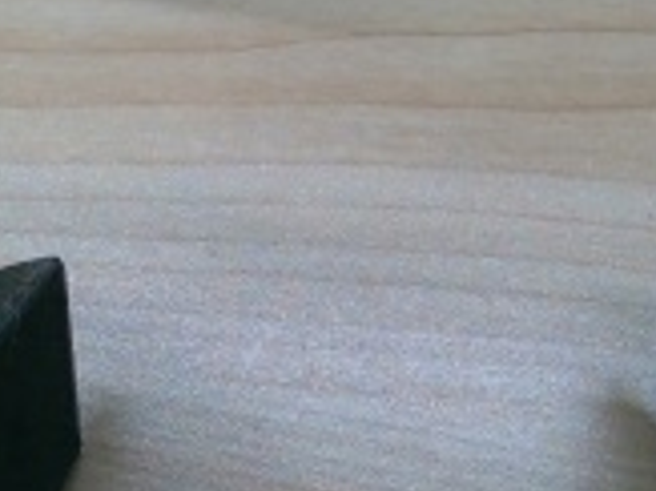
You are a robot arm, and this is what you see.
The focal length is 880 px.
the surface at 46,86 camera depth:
0.131 m.
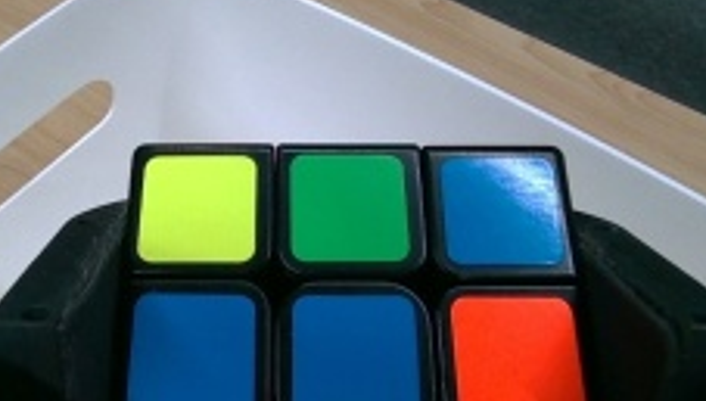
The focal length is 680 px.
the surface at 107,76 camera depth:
0.279 m.
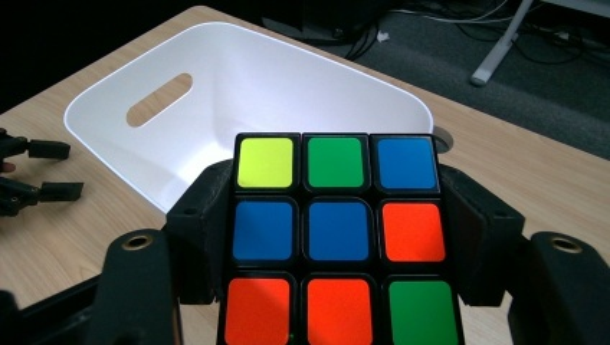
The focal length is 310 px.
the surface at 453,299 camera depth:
0.075 m.
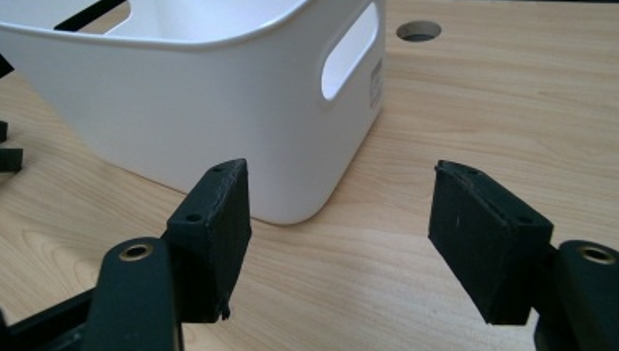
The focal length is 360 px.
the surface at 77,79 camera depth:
0.213 m.
